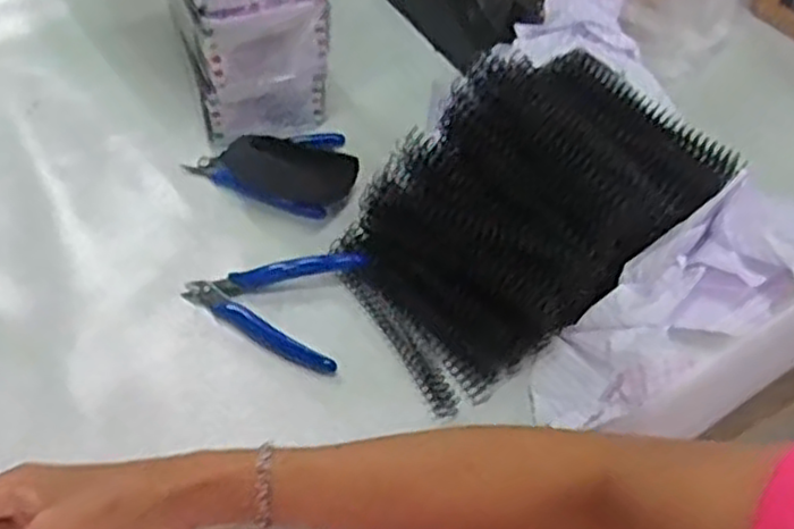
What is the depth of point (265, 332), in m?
0.553
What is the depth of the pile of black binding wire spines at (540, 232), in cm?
57.4
